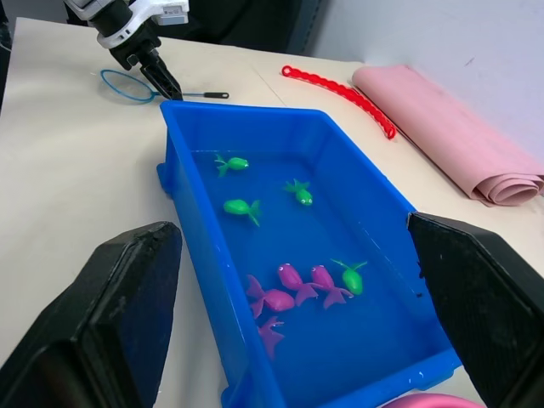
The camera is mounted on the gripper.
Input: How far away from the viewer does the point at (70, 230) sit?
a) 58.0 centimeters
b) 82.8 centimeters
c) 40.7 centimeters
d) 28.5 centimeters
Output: d
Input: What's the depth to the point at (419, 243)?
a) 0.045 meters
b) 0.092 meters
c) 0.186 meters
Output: b
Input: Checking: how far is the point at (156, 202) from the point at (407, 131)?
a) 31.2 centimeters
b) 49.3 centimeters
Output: b
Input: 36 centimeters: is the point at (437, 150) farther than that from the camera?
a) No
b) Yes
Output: b
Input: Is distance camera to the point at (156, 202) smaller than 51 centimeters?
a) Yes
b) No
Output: a
